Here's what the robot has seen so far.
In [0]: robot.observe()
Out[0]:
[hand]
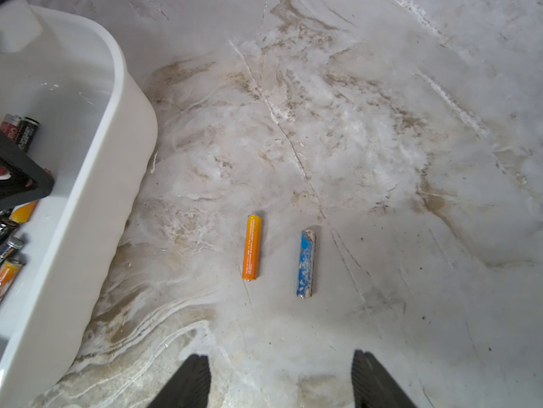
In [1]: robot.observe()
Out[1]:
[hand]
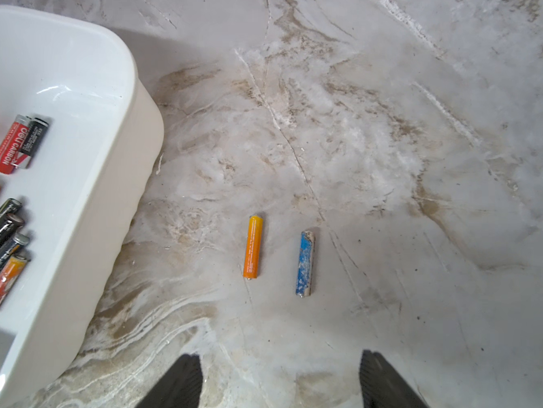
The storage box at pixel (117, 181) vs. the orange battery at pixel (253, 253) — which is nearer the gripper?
the orange battery
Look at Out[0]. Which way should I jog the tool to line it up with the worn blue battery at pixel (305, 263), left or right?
right
